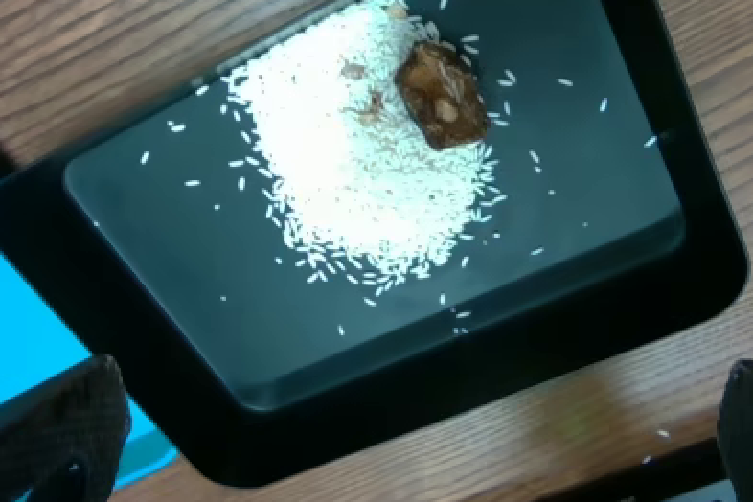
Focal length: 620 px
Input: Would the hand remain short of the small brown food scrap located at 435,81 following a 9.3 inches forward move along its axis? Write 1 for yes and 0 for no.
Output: 0
